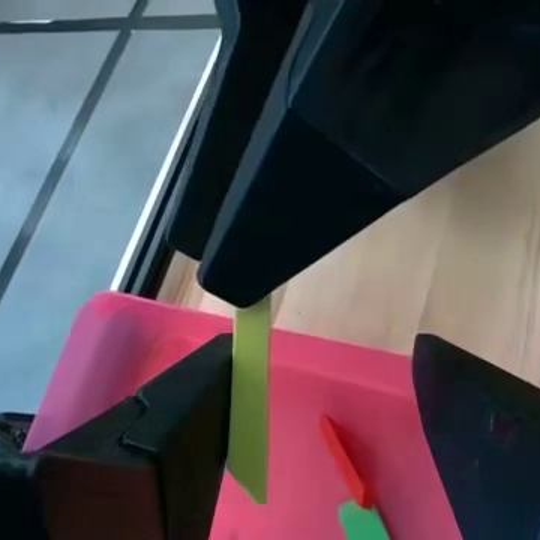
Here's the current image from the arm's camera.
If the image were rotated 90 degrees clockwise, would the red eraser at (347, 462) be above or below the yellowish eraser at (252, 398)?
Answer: below
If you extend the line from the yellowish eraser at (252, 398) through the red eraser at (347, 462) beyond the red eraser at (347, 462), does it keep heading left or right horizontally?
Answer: right
